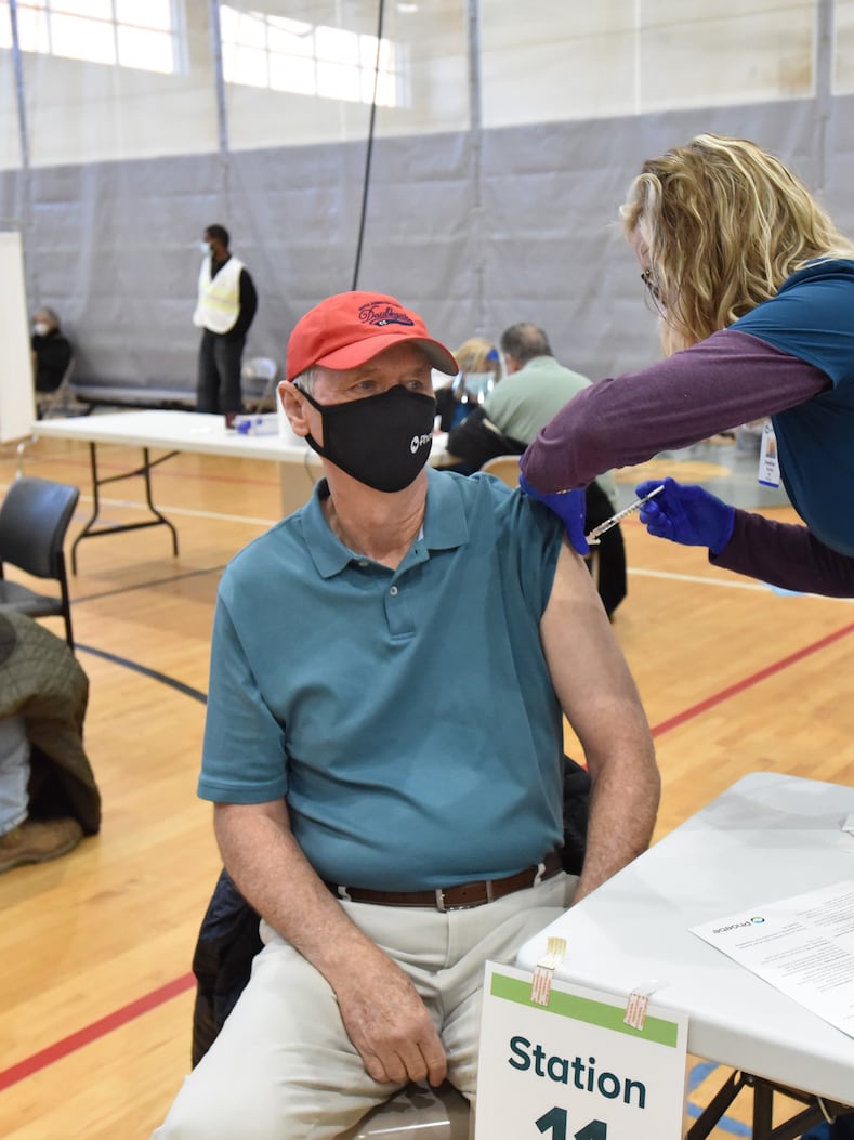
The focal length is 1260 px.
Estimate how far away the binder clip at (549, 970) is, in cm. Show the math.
Opposite edges: (559, 937), (535, 1003)
True span ≈ 5.9 cm
Apparent span = sqrt((559 - 535)^2 + (1003 - 937)^2) = 70 px
Distance from the camera = focal length * true span / apparent span = 1260 * 5.9 / 70 = 106.2 cm
